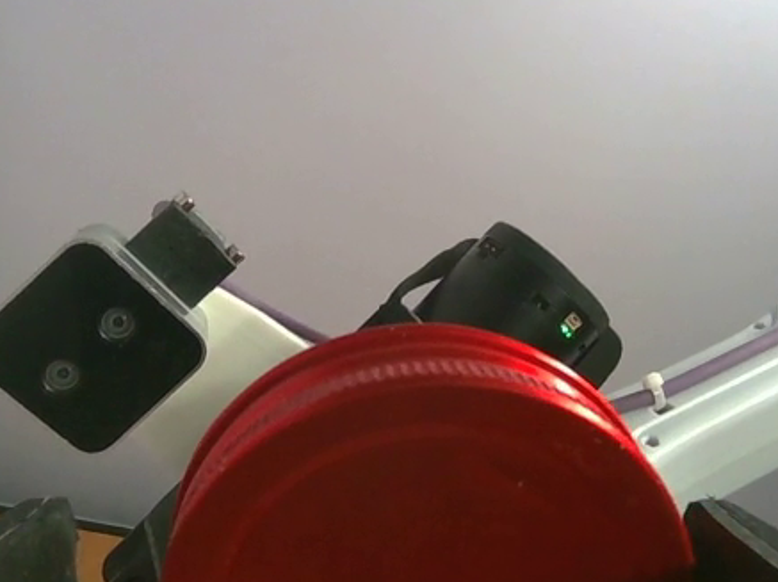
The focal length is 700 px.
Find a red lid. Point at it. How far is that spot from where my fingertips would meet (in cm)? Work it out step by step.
Where the fingertips would meet: at (377, 544), depth ≈ 9.5 cm
Red lid: at (428, 529), depth ≈ 7.5 cm
Ahead = object depth - fingertip depth = 7.5 - 9.5 = -2.0 cm
Right of the fingertips ≈ 0.5 cm
Down from the fingertips ≈ -0.9 cm
Distance = sqrt(ahead^2 + right^2 + down^2) = sqrt((-2.0)^2 + 0.5^2 + (-0.9)^2) = 2.2 cm
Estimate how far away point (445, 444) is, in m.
0.073
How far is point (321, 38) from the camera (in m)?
0.655
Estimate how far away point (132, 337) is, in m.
0.157
